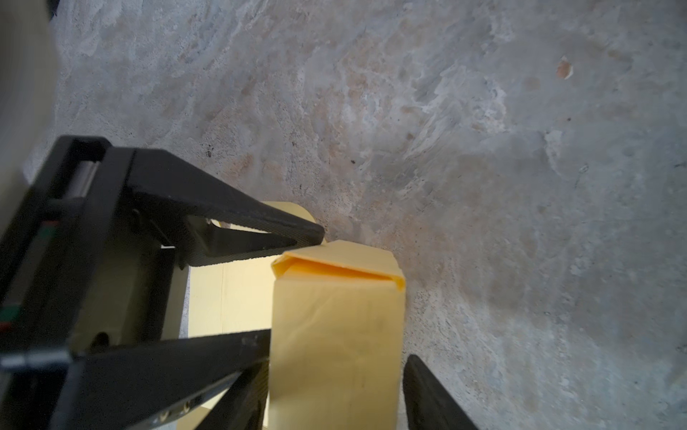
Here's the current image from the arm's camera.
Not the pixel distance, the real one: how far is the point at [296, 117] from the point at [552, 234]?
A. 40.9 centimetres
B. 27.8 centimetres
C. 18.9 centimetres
C. 18.9 centimetres
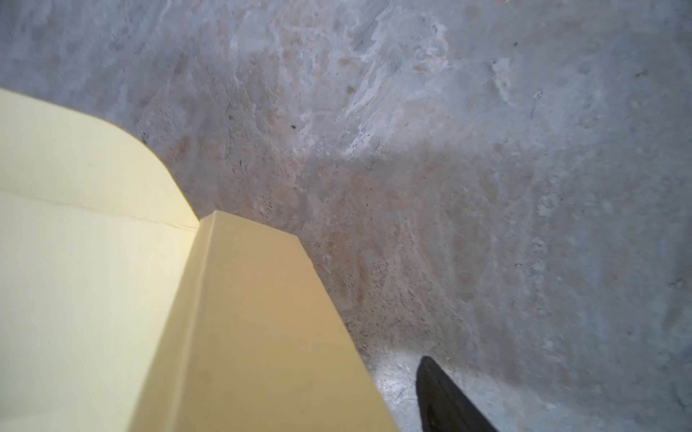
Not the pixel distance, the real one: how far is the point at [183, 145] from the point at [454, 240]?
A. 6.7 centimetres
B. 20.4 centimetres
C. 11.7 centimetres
B. 20.4 centimetres
